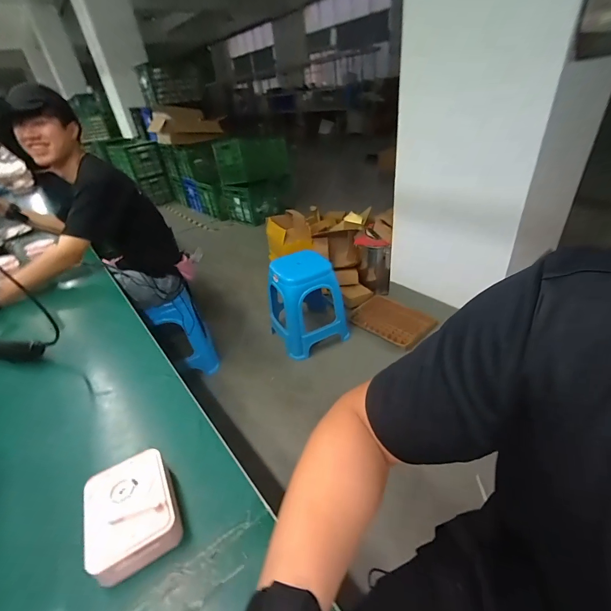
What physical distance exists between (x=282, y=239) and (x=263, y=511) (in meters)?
1.95

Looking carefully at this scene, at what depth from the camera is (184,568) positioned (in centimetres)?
38.2

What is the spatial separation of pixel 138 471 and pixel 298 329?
119.6cm

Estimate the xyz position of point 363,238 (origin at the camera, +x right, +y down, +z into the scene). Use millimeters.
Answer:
(362, -419, 1994)

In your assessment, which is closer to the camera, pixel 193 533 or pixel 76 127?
pixel 193 533

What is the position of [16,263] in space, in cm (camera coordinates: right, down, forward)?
(-102.8, -15.0, 113.2)

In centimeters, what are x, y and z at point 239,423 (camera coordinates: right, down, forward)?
(-28.8, 51.6, 139.1)

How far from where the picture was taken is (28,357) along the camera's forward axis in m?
0.74

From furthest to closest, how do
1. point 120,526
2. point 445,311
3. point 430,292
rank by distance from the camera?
point 445,311 > point 430,292 > point 120,526

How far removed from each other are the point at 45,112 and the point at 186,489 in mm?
1223

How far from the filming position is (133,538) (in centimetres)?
37.4

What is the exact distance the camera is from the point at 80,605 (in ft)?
1.18

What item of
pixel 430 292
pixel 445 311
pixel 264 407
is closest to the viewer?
pixel 264 407

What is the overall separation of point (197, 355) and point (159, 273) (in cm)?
46.4

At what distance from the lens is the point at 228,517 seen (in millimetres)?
430

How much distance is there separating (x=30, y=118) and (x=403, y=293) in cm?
198.9

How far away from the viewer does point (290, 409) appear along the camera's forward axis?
4.643 ft

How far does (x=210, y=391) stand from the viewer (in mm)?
1486

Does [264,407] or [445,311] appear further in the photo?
[445,311]

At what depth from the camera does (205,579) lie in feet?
1.22

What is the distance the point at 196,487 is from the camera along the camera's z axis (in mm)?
468

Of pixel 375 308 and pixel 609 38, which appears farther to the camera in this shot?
pixel 375 308

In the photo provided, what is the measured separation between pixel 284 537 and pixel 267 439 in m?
1.16
